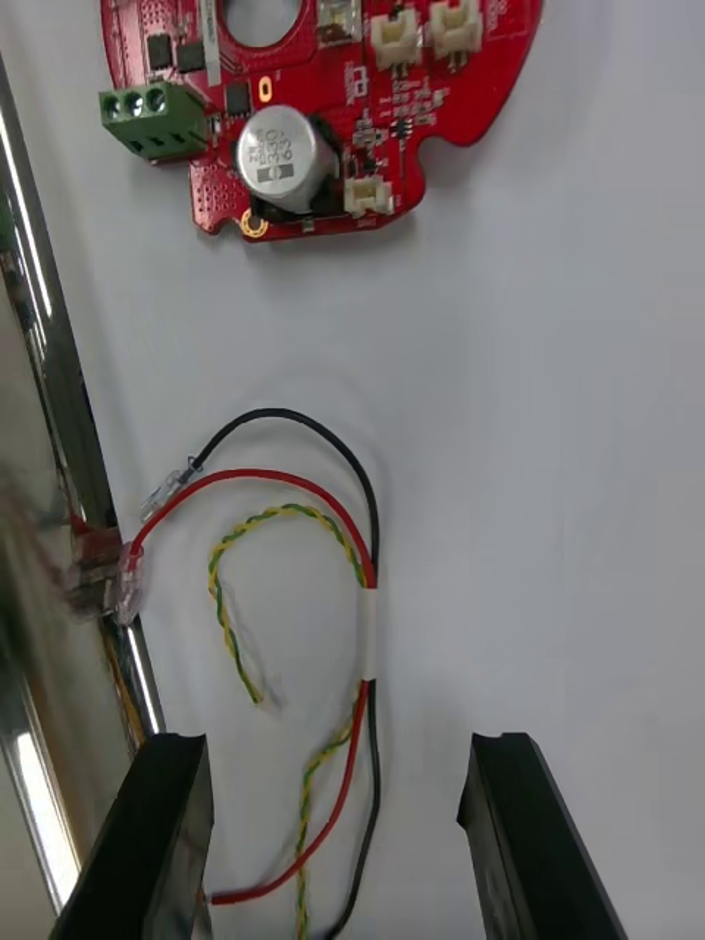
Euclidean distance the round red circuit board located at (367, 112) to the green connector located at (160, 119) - 4 centimeters
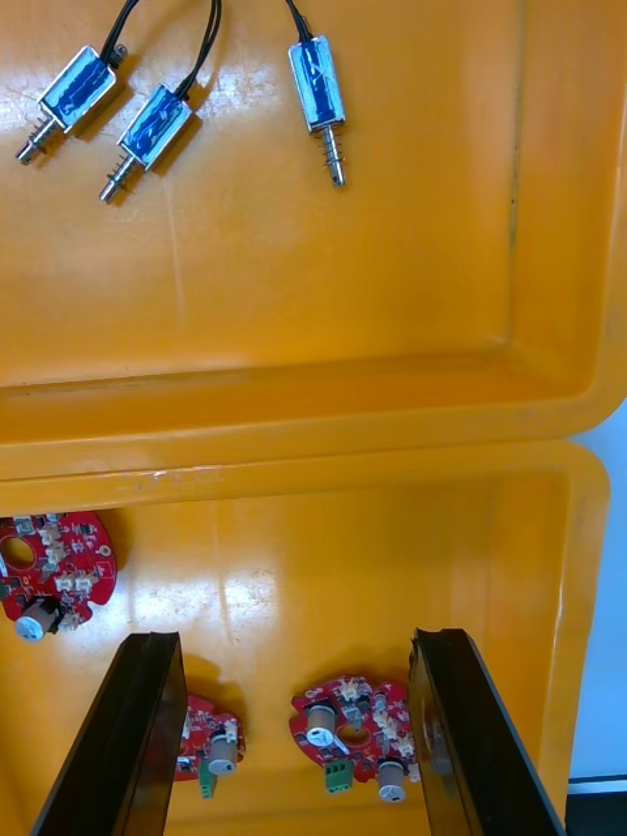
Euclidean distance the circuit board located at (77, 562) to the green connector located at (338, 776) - 20 centimeters
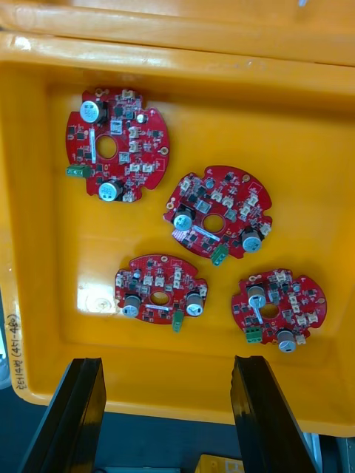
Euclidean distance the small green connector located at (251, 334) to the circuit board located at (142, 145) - 22 centimeters
